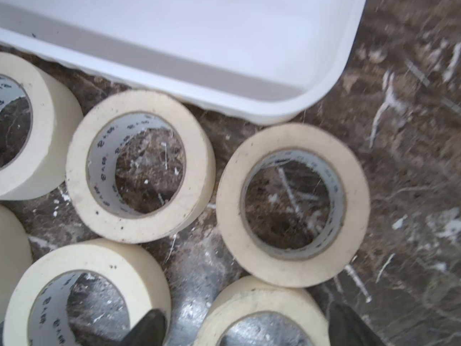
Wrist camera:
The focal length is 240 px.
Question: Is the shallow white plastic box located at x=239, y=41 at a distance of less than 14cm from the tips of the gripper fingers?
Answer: No.

